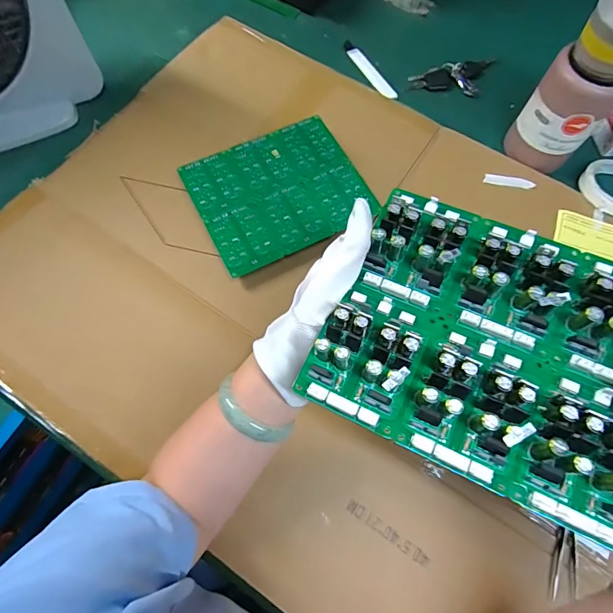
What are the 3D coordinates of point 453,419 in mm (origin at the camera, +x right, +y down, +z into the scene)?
(90, 69, 242)

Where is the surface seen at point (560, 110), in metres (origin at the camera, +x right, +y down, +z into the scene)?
(0.302, -0.233, 0.476)

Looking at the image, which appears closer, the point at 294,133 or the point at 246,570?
the point at 246,570

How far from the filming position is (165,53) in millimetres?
643

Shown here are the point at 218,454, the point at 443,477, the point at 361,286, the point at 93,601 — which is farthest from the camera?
the point at 443,477

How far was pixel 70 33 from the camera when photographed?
0.506 m

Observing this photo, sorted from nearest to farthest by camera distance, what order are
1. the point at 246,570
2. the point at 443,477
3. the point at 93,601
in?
1. the point at 93,601
2. the point at 246,570
3. the point at 443,477

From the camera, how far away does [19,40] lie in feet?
1.559

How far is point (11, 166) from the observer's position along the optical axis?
0.551 metres

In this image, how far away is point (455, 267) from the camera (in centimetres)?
28.1

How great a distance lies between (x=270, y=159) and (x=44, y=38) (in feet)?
1.027

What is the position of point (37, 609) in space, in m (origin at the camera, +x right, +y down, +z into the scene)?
(-0.130, 0.147, 0.187)

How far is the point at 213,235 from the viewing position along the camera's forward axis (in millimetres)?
475

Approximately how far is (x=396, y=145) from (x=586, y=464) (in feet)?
1.577

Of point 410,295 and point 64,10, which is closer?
point 410,295

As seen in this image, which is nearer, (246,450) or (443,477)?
(246,450)

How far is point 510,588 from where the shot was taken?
38.1 centimetres

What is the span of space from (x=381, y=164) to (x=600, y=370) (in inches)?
16.40

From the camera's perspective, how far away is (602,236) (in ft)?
1.692

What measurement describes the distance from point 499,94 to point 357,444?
567mm

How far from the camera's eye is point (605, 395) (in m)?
0.238

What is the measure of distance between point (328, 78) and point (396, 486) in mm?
568

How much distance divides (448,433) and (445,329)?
6.8 cm
